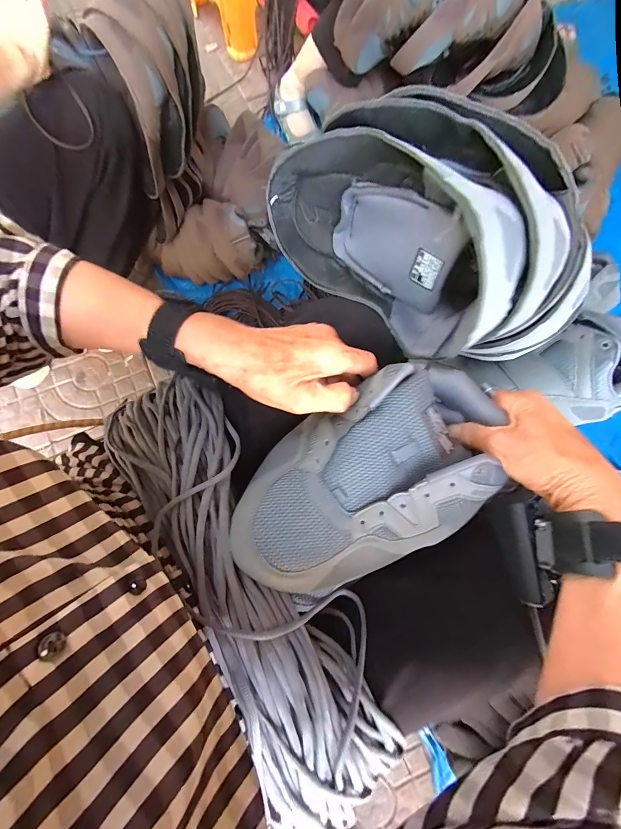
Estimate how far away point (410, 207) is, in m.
0.224
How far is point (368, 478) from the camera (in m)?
0.228
